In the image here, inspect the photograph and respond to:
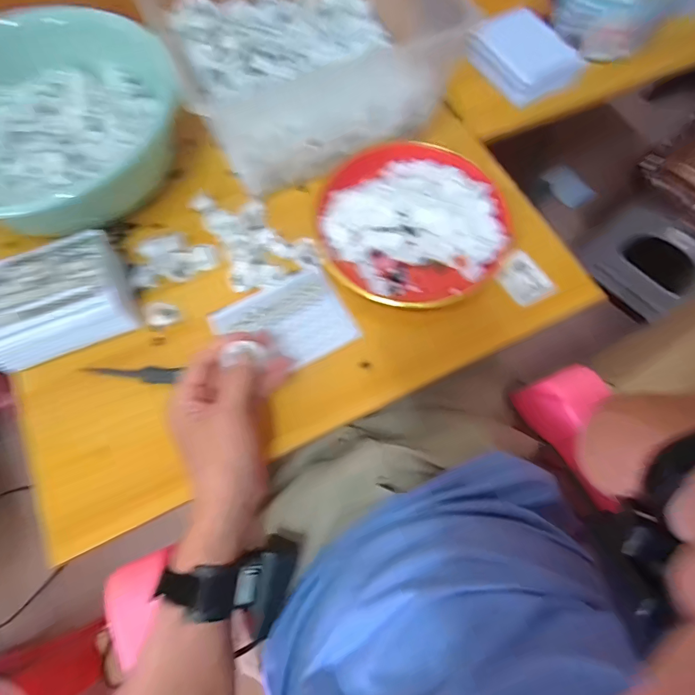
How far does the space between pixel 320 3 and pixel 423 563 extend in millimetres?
630

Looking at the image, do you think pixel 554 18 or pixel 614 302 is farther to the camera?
pixel 614 302

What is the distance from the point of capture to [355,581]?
0.998 ft

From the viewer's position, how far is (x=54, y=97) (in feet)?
1.443

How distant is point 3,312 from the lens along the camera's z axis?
36.1 centimetres

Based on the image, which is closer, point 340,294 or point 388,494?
point 388,494

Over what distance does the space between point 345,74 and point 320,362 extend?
0.351 meters

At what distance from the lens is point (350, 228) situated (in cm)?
44.3

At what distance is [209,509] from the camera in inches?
11.29

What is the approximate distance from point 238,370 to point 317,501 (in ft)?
0.480

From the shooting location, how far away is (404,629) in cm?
26.3

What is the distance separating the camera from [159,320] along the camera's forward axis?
405 mm

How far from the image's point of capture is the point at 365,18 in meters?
0.494

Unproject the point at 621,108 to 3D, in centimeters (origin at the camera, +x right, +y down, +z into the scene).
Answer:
(83.2, -72.4, 119.9)

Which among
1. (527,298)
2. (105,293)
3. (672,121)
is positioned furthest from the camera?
(672,121)

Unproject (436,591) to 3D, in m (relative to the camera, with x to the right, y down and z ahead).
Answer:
(0.063, 0.172, 0.278)

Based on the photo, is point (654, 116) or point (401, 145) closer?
point (401, 145)

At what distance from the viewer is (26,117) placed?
42.6cm

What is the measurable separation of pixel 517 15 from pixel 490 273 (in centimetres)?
34.6

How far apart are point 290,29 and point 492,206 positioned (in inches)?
13.24

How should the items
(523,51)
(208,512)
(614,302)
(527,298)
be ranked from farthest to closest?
(614,302), (523,51), (527,298), (208,512)

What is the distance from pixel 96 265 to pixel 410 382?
328 mm

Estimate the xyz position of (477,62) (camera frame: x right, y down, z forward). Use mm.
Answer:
(174, -380, 527)
